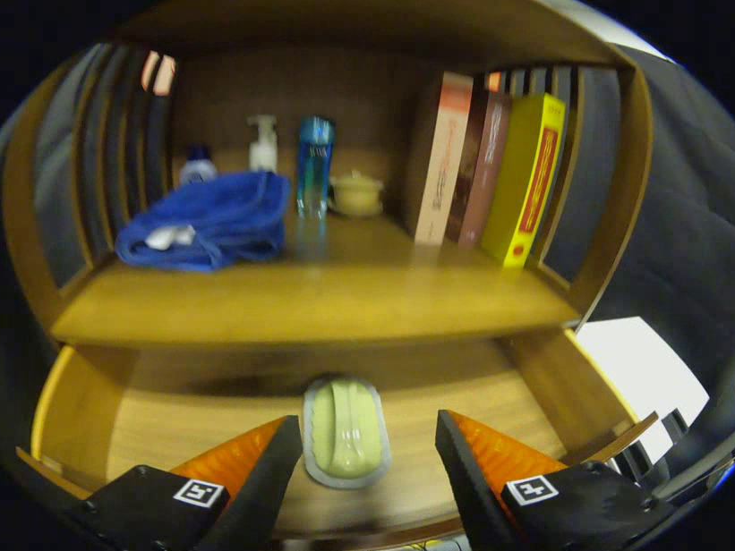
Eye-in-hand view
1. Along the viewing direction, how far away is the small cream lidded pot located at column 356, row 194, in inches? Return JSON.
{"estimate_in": 16.9}
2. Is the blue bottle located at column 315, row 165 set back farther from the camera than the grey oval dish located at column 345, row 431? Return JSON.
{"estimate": true}
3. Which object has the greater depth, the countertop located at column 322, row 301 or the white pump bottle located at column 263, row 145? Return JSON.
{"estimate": "white pump bottle"}
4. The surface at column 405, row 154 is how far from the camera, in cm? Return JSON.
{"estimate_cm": 48.9}
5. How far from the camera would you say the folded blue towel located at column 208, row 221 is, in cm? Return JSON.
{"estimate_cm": 26.2}
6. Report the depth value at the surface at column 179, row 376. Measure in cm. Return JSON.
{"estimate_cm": 26.6}
